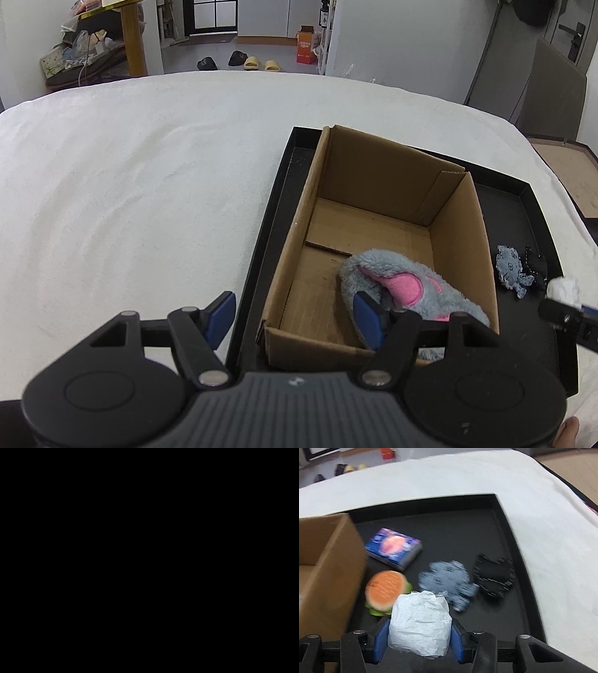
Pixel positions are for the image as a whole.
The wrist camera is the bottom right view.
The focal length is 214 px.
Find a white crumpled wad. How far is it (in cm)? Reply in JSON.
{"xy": [419, 626], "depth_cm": 11.9}
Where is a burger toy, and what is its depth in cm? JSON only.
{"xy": [385, 588], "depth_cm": 25.3}
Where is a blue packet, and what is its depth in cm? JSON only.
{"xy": [393, 548], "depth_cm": 30.6}
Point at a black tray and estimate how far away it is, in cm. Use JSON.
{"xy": [512, 542], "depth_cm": 29.0}
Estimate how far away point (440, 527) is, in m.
0.355
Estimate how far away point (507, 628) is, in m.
0.228
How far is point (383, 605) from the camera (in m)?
0.237
